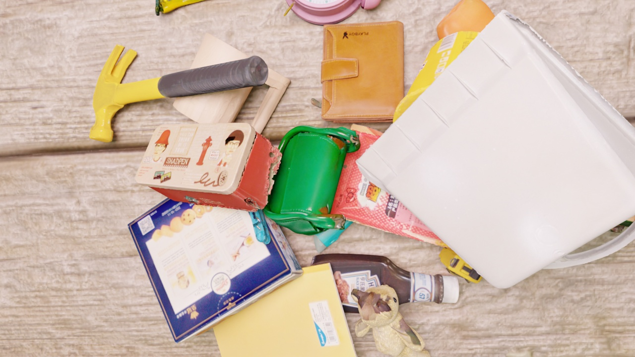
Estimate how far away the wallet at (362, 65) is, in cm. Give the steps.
Edge pixels: (362, 23), (362, 122)
Physical span ≈ 12.9 cm
Span in the image = 122 - 23 = 99 px
Focal length ≈ 460 px
Depth = focal length * physical span / span in the image = 460 * 12.9 / 99 = 59.9 cm
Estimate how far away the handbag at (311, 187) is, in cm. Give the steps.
Edge pixels: (324, 128), (303, 234)
Physical span ≈ 13.4 cm
Span in the image = sqrt((324 - 303)^2 + (234 - 128)^2) = 108 px
Depth = focal length * physical span / span in the image = 460 * 13.4 / 108 = 57.1 cm
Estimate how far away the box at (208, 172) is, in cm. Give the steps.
Edge pixels: (143, 154), (277, 172)
Physical span ≈ 16.6 cm
Span in the image = sqrt((277 - 143)^2 + (172 - 154)^2) = 135 px
Depth = focal length * physical span / span in the image = 460 * 16.6 / 135 = 56.6 cm
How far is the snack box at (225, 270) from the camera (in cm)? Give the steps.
Edge pixels: (153, 289), (279, 226)
Physical span ≈ 18.8 cm
Span in the image = sqrt((279 - 153)^2 + (289 - 226)^2) = 141 px
Depth = focal length * physical span / span in the image = 460 * 18.8 / 141 = 61.3 cm
